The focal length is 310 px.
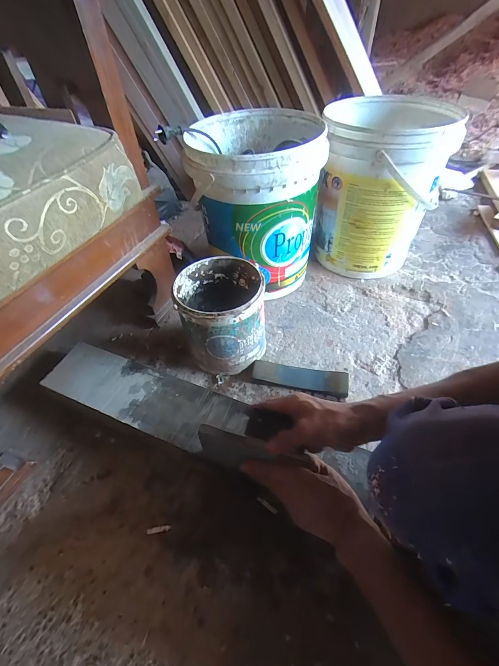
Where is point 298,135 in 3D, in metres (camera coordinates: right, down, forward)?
(0.117, -0.471, 0.735)

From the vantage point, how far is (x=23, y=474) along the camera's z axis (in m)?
0.55

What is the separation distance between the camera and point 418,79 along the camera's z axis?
193.3 cm

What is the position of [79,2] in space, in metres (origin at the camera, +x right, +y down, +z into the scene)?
(-0.234, -0.454, 0.423)

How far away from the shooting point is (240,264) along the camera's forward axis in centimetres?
65.8

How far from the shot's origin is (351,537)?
360 mm

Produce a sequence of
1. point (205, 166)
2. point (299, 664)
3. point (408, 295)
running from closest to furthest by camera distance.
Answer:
point (299, 664) < point (205, 166) < point (408, 295)

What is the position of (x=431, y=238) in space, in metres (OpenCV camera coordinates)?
(0.592, -0.308, 1.002)

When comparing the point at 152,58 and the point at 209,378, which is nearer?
the point at 209,378

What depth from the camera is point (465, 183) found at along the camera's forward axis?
1.25m

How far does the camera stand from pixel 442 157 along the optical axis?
661mm

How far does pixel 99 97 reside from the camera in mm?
508

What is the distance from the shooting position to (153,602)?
1.431ft

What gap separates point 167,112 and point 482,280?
3.598 ft

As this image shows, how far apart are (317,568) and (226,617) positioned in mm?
141

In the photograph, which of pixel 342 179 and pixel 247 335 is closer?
pixel 247 335

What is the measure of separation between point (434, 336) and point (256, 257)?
0.46 metres

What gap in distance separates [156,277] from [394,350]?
59.3 cm

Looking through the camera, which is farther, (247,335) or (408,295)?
(408,295)

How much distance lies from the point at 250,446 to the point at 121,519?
27.0cm

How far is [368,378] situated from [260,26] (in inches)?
38.88

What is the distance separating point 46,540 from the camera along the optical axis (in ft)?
1.61

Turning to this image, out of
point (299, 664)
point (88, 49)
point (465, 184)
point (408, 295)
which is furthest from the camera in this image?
point (465, 184)
